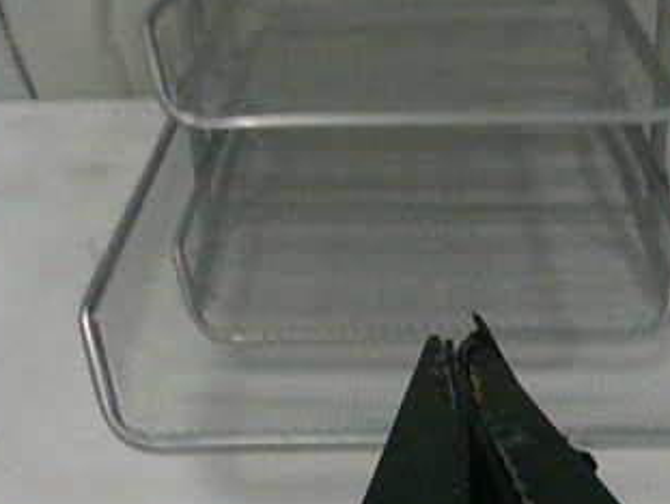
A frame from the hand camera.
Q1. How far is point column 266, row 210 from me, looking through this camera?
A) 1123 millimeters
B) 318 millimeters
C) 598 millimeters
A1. C)

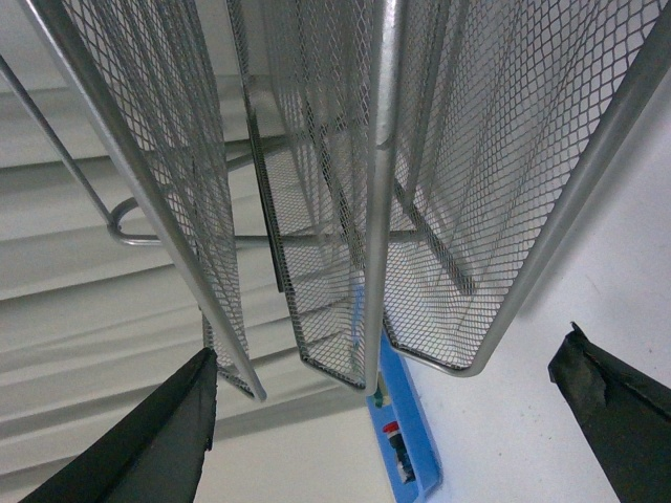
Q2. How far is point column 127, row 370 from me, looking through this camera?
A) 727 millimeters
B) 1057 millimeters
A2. A)

